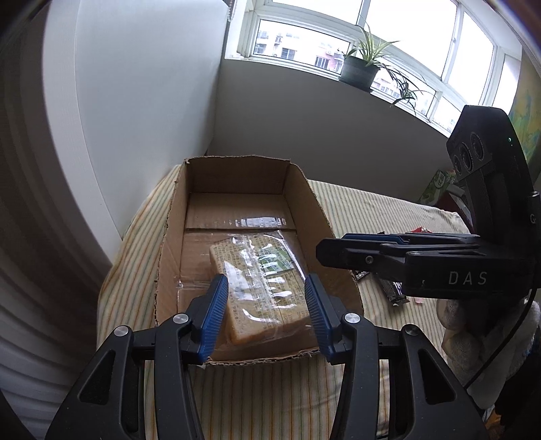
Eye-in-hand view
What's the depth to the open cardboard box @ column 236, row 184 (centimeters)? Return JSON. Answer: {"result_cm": 31.1}
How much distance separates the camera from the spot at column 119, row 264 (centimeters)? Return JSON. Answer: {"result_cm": 19.0}
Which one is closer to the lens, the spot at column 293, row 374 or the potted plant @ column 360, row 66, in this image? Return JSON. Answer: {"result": "spot at column 293, row 374"}
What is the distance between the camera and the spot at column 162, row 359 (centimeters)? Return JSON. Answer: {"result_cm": 5.2}
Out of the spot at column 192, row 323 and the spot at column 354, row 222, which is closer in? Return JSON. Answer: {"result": "spot at column 192, row 323"}
